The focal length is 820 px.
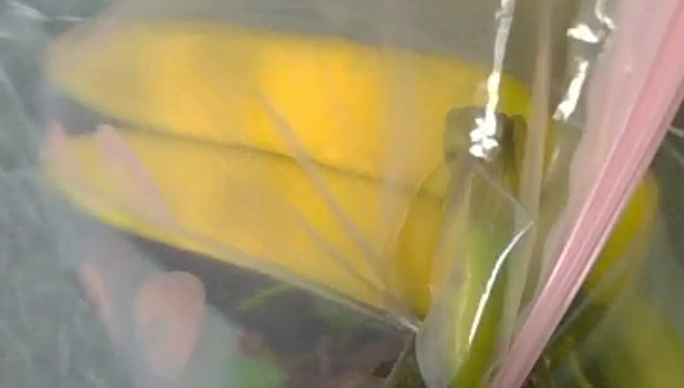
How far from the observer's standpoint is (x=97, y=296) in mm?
517

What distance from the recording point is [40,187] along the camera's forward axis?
52.9 cm

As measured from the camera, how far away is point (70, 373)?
562 mm

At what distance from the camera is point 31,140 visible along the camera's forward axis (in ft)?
1.715

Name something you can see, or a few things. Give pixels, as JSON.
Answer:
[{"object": "pink zipper", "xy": [628, 85]}, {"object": "clear zip-top bag", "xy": [345, 10]}]

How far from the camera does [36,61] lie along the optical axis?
0.500m
